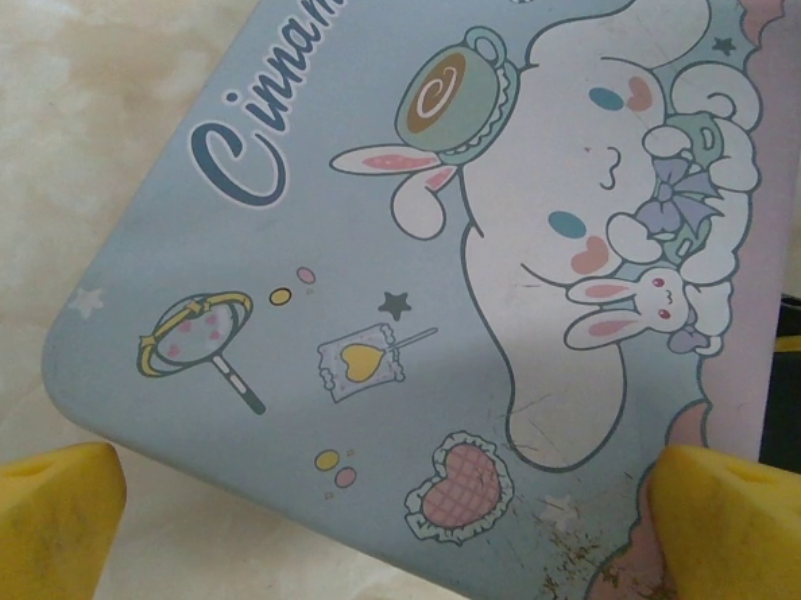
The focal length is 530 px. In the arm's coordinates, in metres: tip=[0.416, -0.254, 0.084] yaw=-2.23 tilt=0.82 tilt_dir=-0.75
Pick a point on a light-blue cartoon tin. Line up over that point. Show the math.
Light-blue cartoon tin: pixel (298, 304)
Where the gripper would land: (386, 474)
Gap right in the picture ≈ -0.017 m
Gap up in the picture ≈ 0.031 m
Picture right, in the arm's axes = (cos(yaw), sin(yaw)) = (cos(-2.23), sin(-2.23)) = (-0.612, -0.790)
Picture up, in the arm's axes = (-sin(yaw), cos(yaw)) = (0.790, -0.612)
Move = gap right · picture right + gap up · picture up = -0.017 · (-0.612, -0.790) + 0.031 · (0.790, -0.612) = (0.035, -0.006) m
Goal = tip + move = (0.416, -0.254) + (0.035, -0.006) = (0.451, -0.260) m
Distance to move = √(0.035² + (-0.006)²) = 0.036 m
Lined up before moving (within 0.02 m)? 0.036 ≥ 0.02, so no
